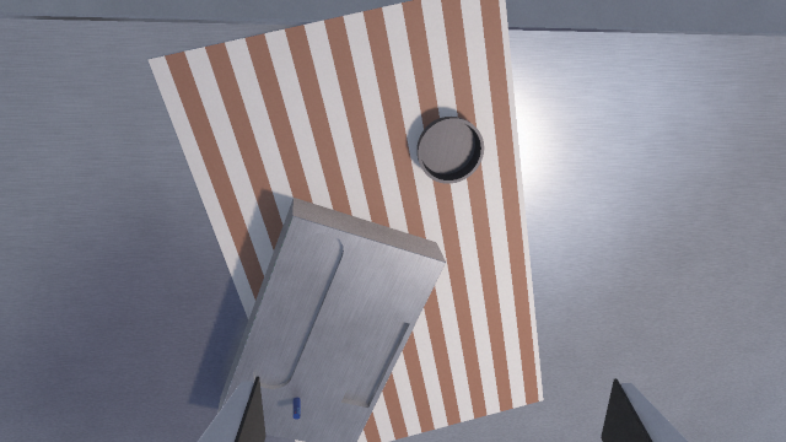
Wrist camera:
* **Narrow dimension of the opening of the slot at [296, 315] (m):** 0.033
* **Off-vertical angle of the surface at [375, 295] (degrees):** 90
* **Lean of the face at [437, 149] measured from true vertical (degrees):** 90
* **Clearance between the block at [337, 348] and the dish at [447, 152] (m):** 0.056
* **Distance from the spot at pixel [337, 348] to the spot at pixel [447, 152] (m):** 0.190
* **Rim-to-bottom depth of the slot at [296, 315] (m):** 0.005
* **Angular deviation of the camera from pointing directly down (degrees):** 26
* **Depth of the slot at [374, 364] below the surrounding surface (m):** 0.006
